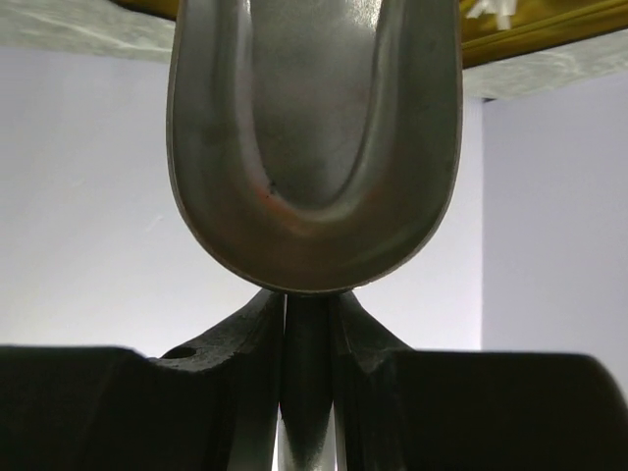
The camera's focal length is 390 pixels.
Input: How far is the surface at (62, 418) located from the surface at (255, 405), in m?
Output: 0.044 metres
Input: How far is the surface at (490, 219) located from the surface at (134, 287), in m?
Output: 0.499 metres
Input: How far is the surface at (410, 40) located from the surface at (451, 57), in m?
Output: 0.016 metres
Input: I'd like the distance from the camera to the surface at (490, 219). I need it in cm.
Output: 59.3 centimetres
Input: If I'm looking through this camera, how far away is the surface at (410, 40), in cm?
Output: 11.7 centimetres
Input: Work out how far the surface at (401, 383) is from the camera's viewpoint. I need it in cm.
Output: 3.2 centimetres
